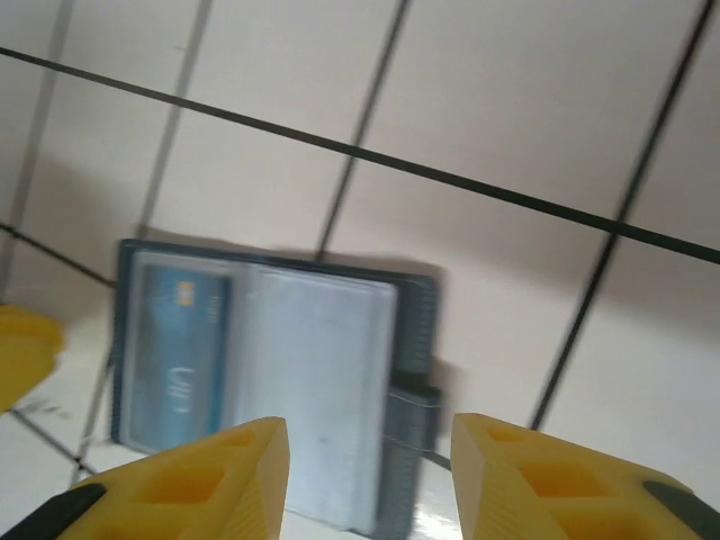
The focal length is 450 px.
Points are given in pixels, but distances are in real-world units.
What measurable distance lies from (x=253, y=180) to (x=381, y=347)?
0.10 metres

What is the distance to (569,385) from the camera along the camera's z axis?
0.15 m

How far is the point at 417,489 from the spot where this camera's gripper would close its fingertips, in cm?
9.1

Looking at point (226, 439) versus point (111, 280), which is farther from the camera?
point (111, 280)

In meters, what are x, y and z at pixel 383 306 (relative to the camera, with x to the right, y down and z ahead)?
(0.009, 0.012, 0.165)

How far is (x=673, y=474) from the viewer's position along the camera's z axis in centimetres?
13.9

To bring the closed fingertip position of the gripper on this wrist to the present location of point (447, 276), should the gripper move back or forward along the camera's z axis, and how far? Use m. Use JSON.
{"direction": "forward", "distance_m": 0.073}

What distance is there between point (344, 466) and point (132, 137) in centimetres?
19.1

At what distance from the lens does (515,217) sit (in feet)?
0.52

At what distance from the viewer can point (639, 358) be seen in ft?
0.47

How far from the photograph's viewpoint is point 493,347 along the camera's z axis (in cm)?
16.0

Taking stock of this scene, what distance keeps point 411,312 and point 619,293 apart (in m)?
0.07

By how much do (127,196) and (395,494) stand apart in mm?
192

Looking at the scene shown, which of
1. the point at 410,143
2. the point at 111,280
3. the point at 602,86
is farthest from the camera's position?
the point at 111,280

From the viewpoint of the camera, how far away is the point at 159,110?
220 millimetres

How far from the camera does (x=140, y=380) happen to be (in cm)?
21.1

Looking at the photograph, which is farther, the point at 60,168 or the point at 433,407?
the point at 60,168

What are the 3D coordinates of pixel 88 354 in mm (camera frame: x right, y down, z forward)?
(-147, 43, 239)

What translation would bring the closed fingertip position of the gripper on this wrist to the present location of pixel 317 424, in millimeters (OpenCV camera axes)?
(-18, 24, 80)

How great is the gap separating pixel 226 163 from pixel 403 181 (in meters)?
0.09

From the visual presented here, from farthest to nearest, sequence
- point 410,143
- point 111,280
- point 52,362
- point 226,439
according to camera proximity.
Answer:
point 111,280
point 52,362
point 410,143
point 226,439

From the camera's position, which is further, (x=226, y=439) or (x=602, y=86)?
(x=602, y=86)

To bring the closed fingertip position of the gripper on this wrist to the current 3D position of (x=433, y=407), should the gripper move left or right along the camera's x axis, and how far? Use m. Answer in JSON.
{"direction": "right", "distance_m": 0.025}

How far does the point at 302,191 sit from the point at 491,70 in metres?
0.09

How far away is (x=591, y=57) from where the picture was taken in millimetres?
148

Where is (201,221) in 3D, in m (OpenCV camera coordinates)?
(-0.074, -0.025, 0.210)

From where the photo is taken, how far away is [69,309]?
245 mm
